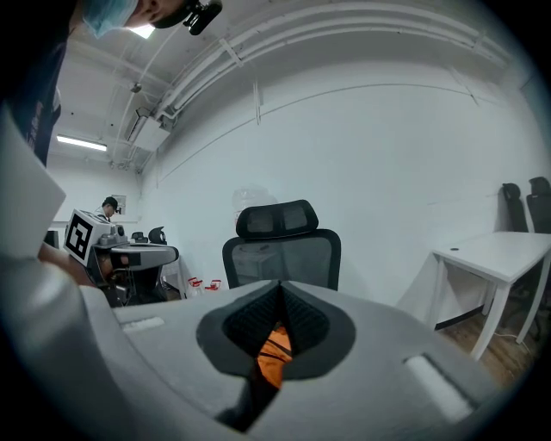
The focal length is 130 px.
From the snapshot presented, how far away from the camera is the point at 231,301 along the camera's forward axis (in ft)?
0.22

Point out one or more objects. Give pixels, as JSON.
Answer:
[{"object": "bag", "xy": [273, 346]}]

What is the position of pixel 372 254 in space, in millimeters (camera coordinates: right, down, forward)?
(658, 260, 761)

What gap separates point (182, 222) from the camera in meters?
1.66

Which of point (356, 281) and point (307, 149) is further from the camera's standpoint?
point (307, 149)

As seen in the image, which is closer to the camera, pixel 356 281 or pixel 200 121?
pixel 356 281

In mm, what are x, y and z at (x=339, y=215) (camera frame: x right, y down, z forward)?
(443, -7, 864)

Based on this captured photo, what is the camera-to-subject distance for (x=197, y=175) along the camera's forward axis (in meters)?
1.54

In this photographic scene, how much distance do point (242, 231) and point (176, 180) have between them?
2.03 metres

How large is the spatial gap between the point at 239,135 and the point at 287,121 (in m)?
0.55

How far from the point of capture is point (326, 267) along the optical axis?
0.54 metres

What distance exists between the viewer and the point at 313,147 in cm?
94.2

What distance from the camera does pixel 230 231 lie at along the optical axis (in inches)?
49.41

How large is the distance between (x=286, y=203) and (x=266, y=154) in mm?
694

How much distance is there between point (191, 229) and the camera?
5.097 feet

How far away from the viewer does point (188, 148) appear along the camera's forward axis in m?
1.69

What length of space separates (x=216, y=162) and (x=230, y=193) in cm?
47.7

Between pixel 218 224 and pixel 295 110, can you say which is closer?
pixel 295 110
